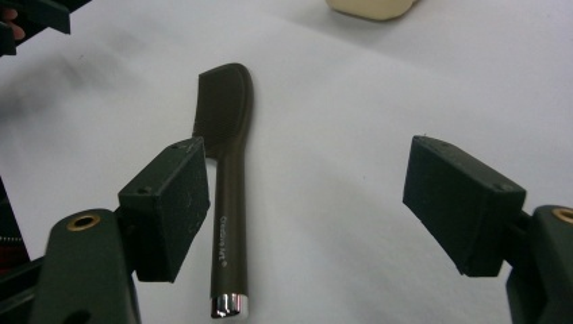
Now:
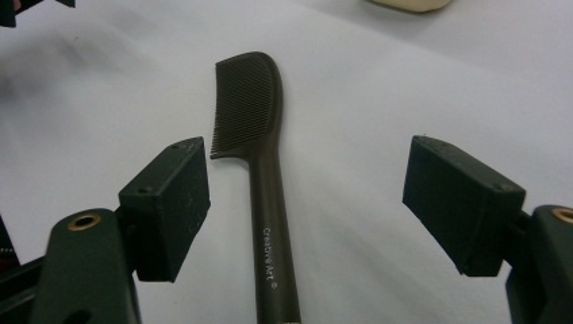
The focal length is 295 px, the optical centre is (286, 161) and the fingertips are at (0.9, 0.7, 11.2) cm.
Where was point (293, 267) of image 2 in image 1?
[245, 250]
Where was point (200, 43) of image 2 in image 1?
[186, 57]
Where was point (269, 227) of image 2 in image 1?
[226, 216]
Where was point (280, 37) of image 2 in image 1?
[255, 48]
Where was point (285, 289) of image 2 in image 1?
[235, 267]
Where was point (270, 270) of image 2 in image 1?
[223, 251]
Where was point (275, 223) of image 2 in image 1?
[232, 213]
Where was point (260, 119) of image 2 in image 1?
[230, 124]
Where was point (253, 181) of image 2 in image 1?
[218, 178]
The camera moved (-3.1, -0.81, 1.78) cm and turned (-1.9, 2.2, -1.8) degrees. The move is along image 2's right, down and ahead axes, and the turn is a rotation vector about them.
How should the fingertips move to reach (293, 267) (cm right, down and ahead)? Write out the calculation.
In image 1: (245, 250)
Lens distortion: small
Corrected for the turn = (245, 250) rotated by (1.9, -2.2, 1.8) degrees = (231, 238)
Parallax in x = 231 − 293 = -62 px
Pixels from centre = 231 − 286 = -55 px
Depth = (focal length × move right − pixels from centre × move ahead) ÷ parallax = (295 × (-3.1) − (-55) × 1.78) ÷ (-62) = (-914.5 − (-97.9)) ÷ (-62) = -816.6 ÷ (-62) = 13.2 cm
Right of the camera = (x − centre x) × depth ÷ focal length = (293 − 286) × 13.2 ÷ 295 = 0.3 cm
Down from the camera = (y − centre y) × depth ÷ focal length = (267 − 161) × 13.2 ÷ 295 = 4.7 cm
Offset = (right, down, depth) − fingertips = (0.3, 4.7, 13.2) − (0.9, 0.7, 11.2) = (-0.6, 4.0, 2.0) cm
Would the fingertips close on that exact spot? no
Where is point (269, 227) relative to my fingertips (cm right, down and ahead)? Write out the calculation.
In image 1: (226, 216)
Lens distortion: small
Corrected for the turn = (226, 216) rotated by (1.9, -2.2, 1.8) degrees = (213, 204)
Parallax in x = 213 − 269 = -56 px
Pixels from centre = 213 − 286 = -73 px
Depth = (focal length × move right − pixels from centre × move ahead) ÷ parallax = (295 × (-3.1) − (-73) × 1.78) ÷ (-56) = (-914.5 − (-129.94)) ÷ (-56) = -784.56 ÷ (-56) = 14.0 cm
Right of the camera = (x − centre x) × depth ÷ focal length = (269 − 286) × 14.0 ÷ 295 = -0.8 cm
Down from the camera = (y − centre y) × depth ÷ focal length = (227 − 161) × 14.0 ÷ 295 = 3.1 cm
Offset = (right, down, depth) − fingertips = (-0.8, 3.1, 14.0) − (0.9, 0.7, 11.2) = (-1.7, 2.4, 2.8) cm
Would the fingertips close on that exact spot? no
